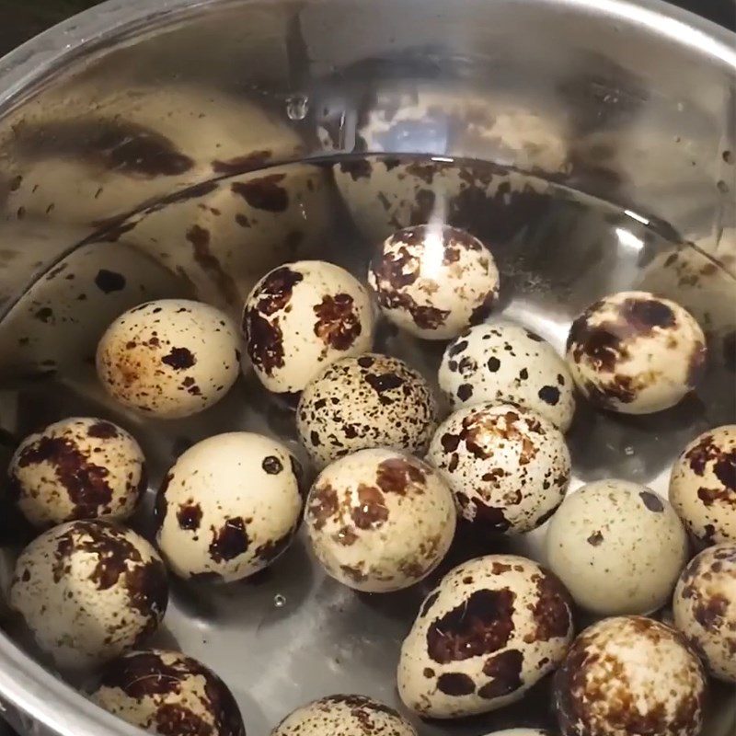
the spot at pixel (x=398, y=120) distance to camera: 31.1 centimeters.
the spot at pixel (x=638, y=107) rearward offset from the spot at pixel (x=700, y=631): 4.4 centimeters.
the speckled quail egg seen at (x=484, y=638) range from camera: 24.0 centimeters.
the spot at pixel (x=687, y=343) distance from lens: 27.4 centimeters.
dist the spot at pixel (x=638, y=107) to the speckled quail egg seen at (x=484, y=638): 10.9 centimeters.
